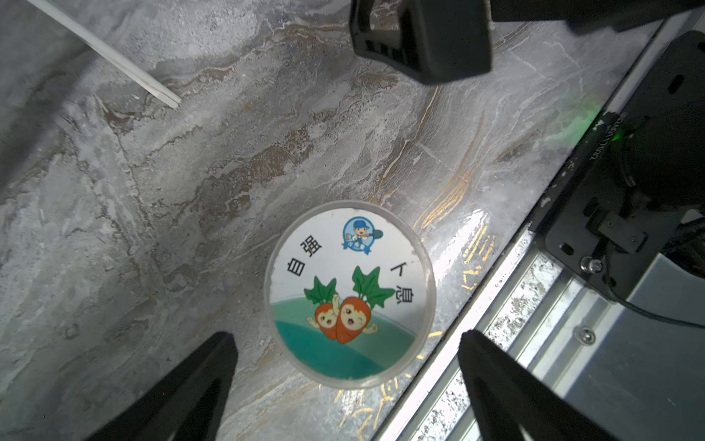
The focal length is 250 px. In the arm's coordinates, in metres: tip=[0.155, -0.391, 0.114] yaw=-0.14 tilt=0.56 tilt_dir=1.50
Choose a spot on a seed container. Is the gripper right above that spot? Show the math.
Seed container: pixel (349, 294)
Going straight down, the gripper lands at: (349, 326)
Gap right in the image ≈ 0.000 m
Gap up in the image ≈ 0.014 m
Image right, in the arm's axes = (cos(yaw), sin(yaw)) = (cos(-0.14), sin(-0.14)) = (0.990, -0.140)
Image up, in the arm's axes = (-sin(yaw), cos(yaw)) = (0.140, 0.990)
Move = gap right × image right + gap up × image up = 0.000 × (0.990, -0.140) + 0.014 × (0.140, 0.990) = (0.002, 0.014) m
Goal = tip + move = (0.155, -0.391) + (0.002, 0.014) = (0.157, -0.377) m
Distance to move = √(0.002² + 0.014²) = 0.014 m
Lined up (within 0.02 m)? 0.014 < 0.02, so yes
